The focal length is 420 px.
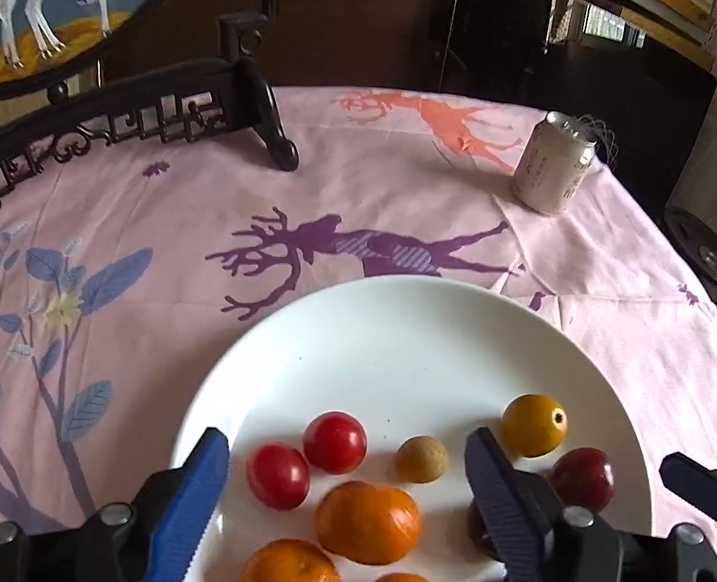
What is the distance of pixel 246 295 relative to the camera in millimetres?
261

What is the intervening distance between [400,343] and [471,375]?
48mm

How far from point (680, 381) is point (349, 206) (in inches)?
12.45

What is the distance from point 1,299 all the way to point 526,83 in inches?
101.05

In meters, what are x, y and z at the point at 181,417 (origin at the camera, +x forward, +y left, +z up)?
(0.202, 0.095, -0.067)

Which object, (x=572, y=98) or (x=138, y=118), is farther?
(x=572, y=98)

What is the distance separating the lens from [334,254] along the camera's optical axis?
296 mm

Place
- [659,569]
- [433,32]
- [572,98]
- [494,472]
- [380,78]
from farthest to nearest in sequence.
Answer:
1. [572,98]
2. [380,78]
3. [433,32]
4. [494,472]
5. [659,569]

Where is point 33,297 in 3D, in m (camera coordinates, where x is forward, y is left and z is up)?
(0.235, 0.234, 0.000)

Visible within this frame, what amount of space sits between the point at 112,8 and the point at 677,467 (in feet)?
1.488

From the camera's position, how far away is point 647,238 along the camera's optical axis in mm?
376

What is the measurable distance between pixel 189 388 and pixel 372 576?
0.455 ft

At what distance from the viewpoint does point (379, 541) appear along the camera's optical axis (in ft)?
0.463

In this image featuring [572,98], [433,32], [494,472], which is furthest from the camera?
[572,98]

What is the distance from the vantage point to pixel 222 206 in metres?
0.318

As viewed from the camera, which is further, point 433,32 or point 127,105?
point 433,32

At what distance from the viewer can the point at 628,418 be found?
0.204m

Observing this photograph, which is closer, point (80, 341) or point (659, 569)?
point (659, 569)

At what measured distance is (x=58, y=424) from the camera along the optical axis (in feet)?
0.609

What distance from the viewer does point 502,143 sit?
0.463m

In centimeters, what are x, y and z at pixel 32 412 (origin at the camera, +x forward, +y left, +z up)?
(18.6, 19.6, -6.9)

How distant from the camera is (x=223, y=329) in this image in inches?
9.48

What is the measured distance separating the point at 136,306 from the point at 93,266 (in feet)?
0.193
